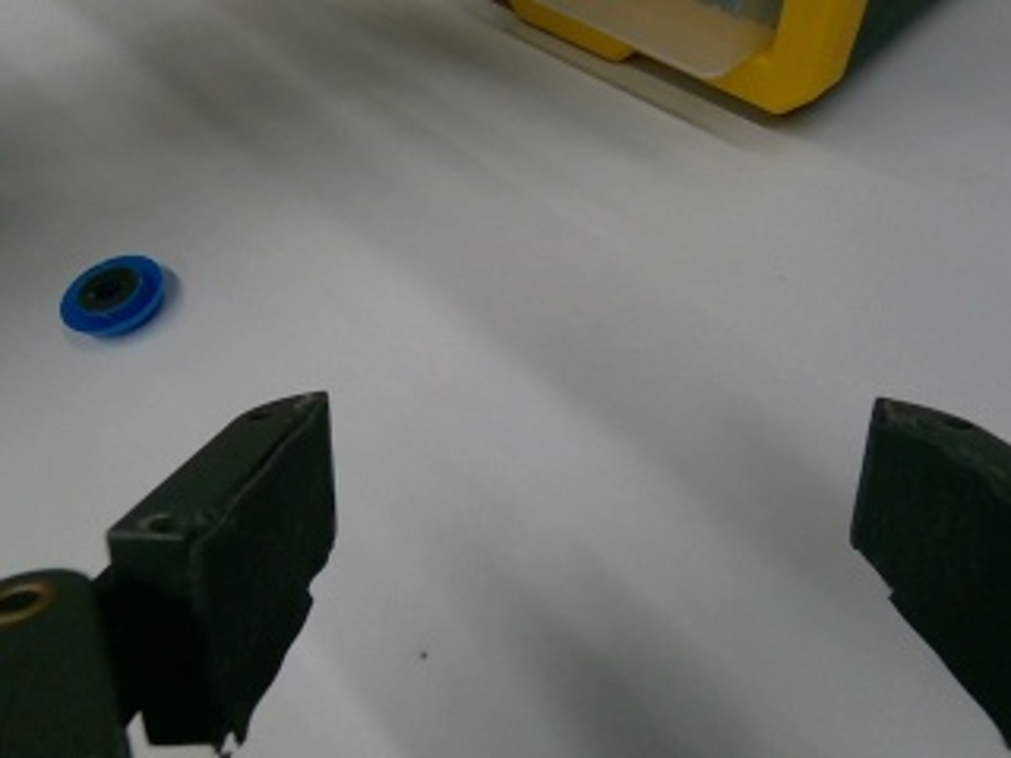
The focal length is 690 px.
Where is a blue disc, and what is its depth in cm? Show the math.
Location: (115, 292)
Opposite edges: (64, 296), (162, 296)
Span in the image = 162 - 64 = 98 px
Physical span ≈ 2.9 cm
Depth = focal length · physical span / span in the image = 690 · 2.9 / 98 = 20.4 cm
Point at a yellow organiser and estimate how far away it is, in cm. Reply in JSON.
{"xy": [772, 48], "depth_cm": 20.5}
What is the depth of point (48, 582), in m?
0.06
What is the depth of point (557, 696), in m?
0.14
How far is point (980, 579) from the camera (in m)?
0.07
